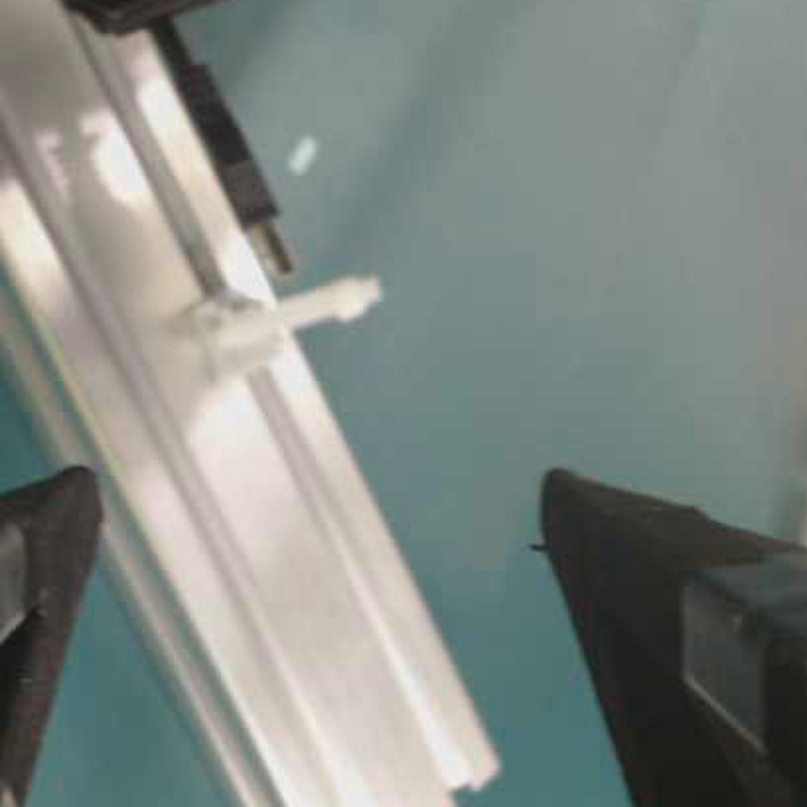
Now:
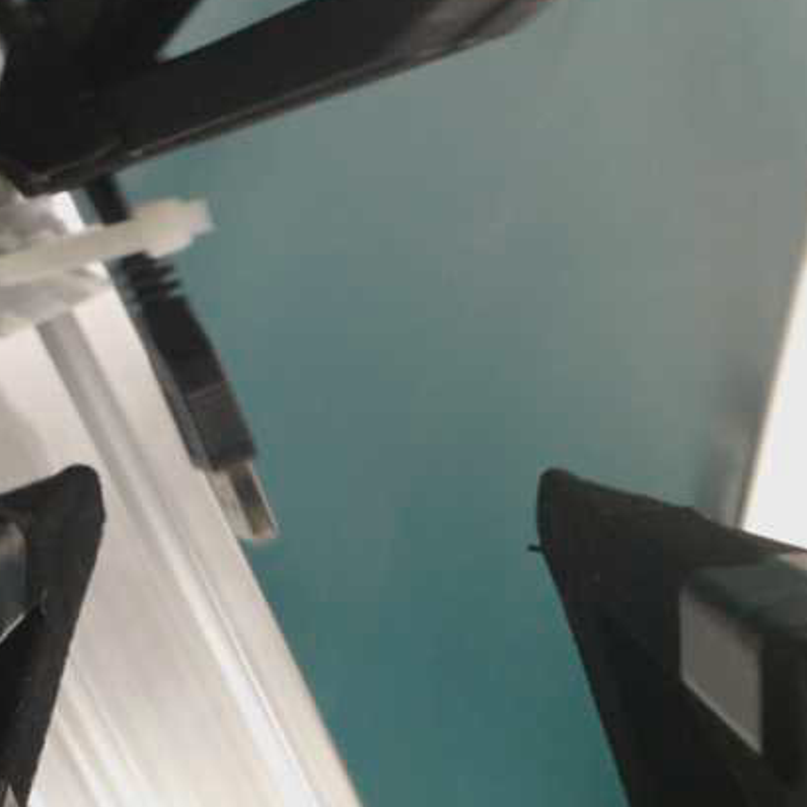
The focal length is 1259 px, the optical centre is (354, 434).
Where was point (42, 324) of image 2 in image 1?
[246, 375]
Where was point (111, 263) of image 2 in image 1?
[297, 329]
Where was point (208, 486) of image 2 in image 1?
[368, 499]
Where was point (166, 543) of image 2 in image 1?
[338, 541]
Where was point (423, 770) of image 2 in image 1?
[540, 743]
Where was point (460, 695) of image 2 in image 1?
[570, 683]
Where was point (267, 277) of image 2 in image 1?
[407, 343]
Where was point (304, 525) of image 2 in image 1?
[440, 539]
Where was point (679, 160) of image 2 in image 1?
[752, 240]
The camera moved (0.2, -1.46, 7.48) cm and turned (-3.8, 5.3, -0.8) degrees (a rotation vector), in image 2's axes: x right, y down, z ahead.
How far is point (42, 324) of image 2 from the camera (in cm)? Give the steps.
Match in image 1: (246, 375)
Lens distortion: small
Corrected for the turn = (246, 375) rotated by (3.8, -5.3, 0.8) degrees = (128, 287)
Parallax in x = 128 − 42 = 86 px
Pixels from centre = 128 − 354 = -226 px
Depth = (focal length × move right − pixels from centre × move ahead) ÷ parallax = (1259 × 0.2 − (-226) × 7.48) ÷ 86 = (251.8 − (-1690.48)) ÷ 86 = 1942.28 ÷ 86 = 22.6 cm
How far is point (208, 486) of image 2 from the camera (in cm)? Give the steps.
Match in image 1: (368, 499)
Lens distortion: small
Corrected for the turn = (368, 499) rotated by (3.8, -5.3, 0.8) degrees = (251, 415)
Parallax in y = 415 − 486 = -71 px
Pixels from centre = 415 − 434 = -19 px
Depth = (focal length × move down − pixels from centre × move ahead) ÷ parallax = (1259 × (-1.46) − (-19) × 7.48) ÷ (-71) = (-1838.14 − (-142.12)) ÷ (-71) = -1696.02 ÷ (-71) = 23.9 cm
